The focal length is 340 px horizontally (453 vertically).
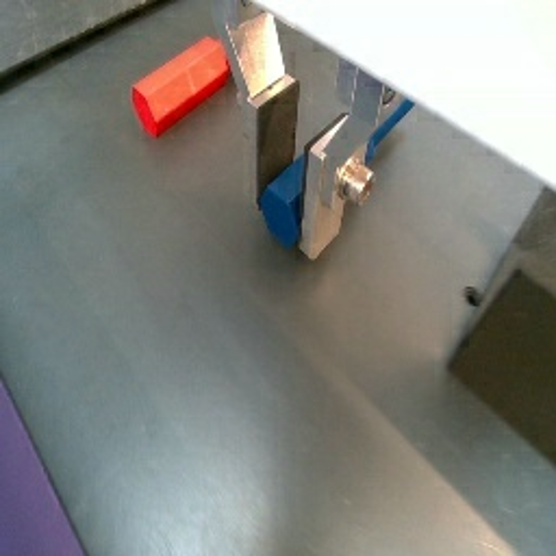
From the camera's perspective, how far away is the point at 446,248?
0.516ft

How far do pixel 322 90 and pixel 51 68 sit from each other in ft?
0.598

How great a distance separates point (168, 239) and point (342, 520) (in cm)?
11.3

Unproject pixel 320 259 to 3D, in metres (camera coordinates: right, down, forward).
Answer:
(0.022, -0.007, 0.155)

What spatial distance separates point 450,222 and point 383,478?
0.330ft

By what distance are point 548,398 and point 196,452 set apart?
113mm

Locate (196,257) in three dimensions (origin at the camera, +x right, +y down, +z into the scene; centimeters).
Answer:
(-3.4, -0.8, 15.5)

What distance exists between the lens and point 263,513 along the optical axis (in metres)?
0.109

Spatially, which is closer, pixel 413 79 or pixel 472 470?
pixel 413 79

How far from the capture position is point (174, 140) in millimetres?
193

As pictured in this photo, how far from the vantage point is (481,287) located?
0.484ft

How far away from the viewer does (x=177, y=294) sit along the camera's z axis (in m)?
0.146

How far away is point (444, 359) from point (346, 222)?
0.063 metres

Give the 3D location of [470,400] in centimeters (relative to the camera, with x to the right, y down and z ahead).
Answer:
(7.4, 3.3, 12.5)

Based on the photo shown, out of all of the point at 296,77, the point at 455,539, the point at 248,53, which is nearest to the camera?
the point at 455,539

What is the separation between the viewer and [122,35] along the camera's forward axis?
0.246 meters

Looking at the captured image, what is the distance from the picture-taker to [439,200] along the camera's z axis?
0.171 meters

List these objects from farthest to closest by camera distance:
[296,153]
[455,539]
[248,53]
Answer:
[296,153], [248,53], [455,539]

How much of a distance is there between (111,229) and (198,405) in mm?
82

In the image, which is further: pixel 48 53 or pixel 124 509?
pixel 48 53

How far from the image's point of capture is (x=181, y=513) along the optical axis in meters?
0.109

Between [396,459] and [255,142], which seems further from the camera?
[255,142]

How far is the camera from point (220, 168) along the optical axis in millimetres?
182
